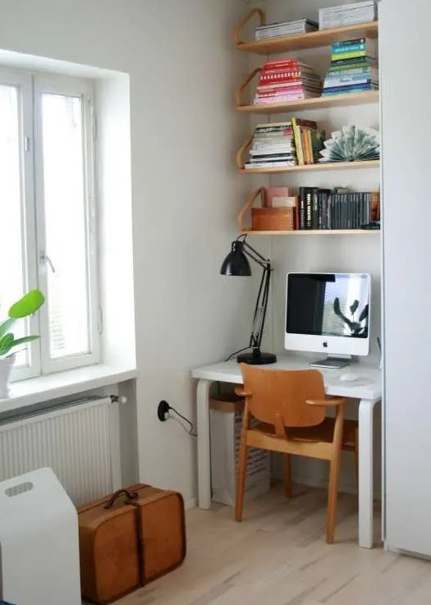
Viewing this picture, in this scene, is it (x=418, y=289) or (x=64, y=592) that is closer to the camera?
(x=64, y=592)

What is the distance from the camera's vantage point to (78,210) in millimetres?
3871

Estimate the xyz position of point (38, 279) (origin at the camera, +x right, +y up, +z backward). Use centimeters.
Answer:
(-76, 10, -368)

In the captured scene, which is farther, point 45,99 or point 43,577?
point 45,99

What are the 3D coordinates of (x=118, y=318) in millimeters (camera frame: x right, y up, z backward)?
(-444, -72, -3918)

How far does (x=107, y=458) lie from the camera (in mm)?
3822

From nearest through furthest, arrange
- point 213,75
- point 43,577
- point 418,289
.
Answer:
point 43,577 < point 418,289 < point 213,75

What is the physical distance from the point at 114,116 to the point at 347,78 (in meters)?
1.10

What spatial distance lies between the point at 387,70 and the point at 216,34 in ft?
3.67

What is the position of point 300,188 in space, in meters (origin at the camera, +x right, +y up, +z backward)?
(0.42, 0.56, -4.21)

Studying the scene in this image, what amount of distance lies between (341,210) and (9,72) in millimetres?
1645

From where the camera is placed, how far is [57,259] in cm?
377

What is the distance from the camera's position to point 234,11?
4.38 metres

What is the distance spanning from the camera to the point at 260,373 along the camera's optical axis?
3754mm

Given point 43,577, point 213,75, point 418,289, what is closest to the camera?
point 43,577

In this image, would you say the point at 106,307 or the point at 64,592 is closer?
the point at 64,592

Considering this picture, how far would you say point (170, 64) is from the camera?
3992mm

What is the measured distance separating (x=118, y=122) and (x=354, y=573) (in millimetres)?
2171

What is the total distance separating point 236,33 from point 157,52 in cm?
59

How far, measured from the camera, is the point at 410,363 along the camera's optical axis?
350 cm

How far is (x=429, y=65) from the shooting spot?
3.37m

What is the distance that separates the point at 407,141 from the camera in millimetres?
3447

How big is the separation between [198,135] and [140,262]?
2.45ft
